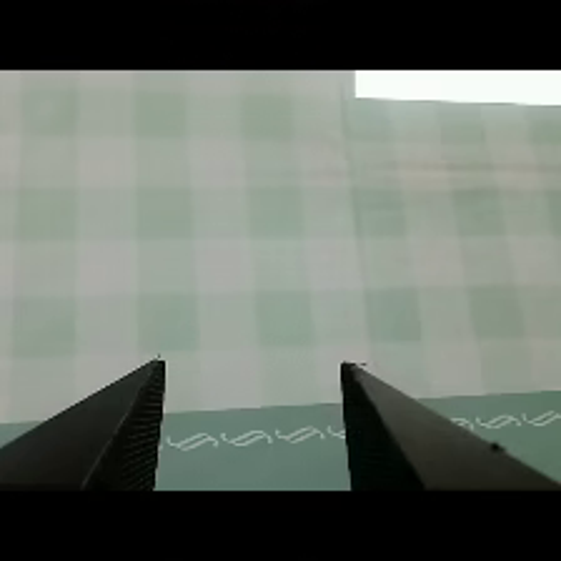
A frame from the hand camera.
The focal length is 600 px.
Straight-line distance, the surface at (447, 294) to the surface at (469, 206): 77 millimetres.
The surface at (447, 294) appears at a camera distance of 438 millimetres.
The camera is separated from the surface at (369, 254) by 438 millimetres.
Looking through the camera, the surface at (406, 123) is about 478 millimetres away.
